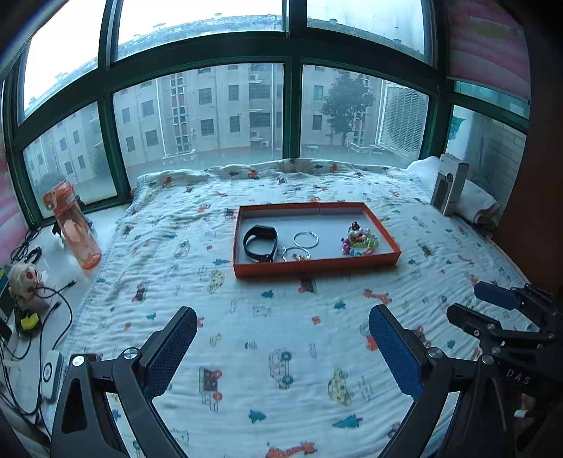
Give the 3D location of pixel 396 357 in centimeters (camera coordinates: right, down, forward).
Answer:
(5.0, 4.9, 7.6)

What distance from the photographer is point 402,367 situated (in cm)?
6.8

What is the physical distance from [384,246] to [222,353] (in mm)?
356

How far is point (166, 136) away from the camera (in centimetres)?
56.1

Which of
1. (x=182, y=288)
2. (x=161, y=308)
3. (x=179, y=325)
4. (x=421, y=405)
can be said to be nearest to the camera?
(x=421, y=405)

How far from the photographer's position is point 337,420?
17.3 cm

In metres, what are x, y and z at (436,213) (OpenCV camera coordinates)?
(0.471, -0.095, 0.533)

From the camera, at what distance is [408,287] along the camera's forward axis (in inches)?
12.80

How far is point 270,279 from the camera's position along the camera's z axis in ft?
1.135

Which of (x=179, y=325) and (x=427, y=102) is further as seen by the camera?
(x=427, y=102)

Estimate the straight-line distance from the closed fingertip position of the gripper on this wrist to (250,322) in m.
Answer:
0.174

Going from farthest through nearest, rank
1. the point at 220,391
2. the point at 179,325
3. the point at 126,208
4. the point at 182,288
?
the point at 126,208 → the point at 182,288 → the point at 220,391 → the point at 179,325

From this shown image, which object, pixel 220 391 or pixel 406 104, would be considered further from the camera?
pixel 406 104

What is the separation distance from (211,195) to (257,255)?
289 mm

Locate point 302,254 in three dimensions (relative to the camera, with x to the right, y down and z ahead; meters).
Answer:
(0.036, 0.018, 0.393)

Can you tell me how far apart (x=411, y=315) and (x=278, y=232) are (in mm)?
298

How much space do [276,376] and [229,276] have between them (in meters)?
0.184

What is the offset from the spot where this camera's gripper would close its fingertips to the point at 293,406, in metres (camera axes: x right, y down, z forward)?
(0.013, 0.144, 0.060)

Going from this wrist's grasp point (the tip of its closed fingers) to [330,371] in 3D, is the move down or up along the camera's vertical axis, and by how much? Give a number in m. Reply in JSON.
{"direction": "down", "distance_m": 0.118}

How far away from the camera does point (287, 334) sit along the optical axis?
0.269m

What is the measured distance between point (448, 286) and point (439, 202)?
0.345 meters

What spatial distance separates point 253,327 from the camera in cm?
27.7

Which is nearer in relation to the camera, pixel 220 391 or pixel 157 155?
pixel 220 391

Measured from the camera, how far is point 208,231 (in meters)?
0.448

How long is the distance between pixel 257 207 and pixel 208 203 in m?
0.149

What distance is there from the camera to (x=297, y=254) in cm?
39.2

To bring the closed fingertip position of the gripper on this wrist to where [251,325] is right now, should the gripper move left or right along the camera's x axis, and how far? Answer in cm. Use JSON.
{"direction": "left", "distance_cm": 4.1}
